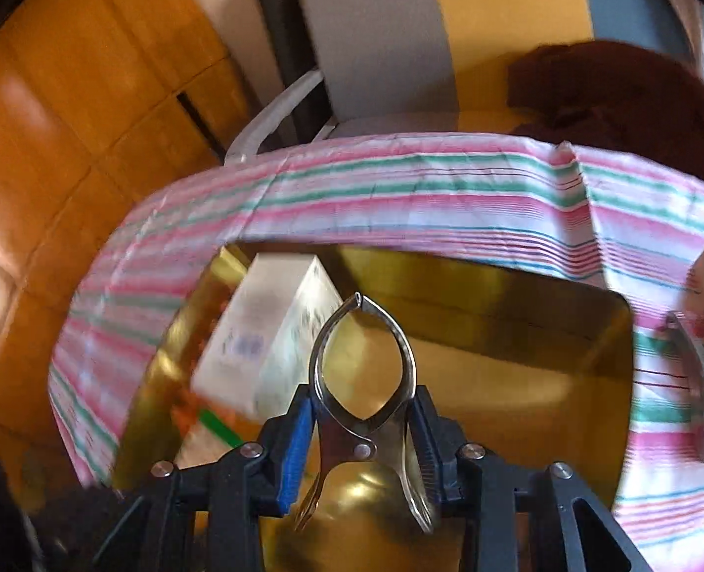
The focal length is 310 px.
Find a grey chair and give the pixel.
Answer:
[376,50]

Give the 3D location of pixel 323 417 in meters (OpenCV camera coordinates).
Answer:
(-0.011, 0.049, 0.107)

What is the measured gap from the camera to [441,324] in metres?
0.18

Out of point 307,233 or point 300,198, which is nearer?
point 307,233

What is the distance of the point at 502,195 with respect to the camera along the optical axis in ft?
0.74

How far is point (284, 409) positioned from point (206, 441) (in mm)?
66

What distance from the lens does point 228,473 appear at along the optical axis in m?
0.06

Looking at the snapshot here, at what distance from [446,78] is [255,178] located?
0.59 metres

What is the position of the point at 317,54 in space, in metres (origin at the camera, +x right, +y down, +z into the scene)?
(-0.105, -0.681, 0.693)

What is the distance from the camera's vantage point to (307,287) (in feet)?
0.56

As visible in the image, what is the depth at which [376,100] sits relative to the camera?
2.483ft

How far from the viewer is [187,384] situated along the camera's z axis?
0.657 ft

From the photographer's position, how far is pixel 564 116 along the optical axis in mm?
421

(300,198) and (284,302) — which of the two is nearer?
(284,302)

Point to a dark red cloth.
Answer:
(634, 94)

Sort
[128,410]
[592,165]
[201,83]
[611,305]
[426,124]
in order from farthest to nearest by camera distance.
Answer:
[201,83]
[426,124]
[128,410]
[592,165]
[611,305]

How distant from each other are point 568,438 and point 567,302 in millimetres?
74

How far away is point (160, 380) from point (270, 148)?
119.3 cm

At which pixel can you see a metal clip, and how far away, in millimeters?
(362, 376), 189 millimeters

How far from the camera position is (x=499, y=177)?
23.8cm

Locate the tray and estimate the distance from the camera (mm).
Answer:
(510,362), 155 mm

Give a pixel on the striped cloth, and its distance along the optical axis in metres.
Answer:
[411,199], 0.256 metres
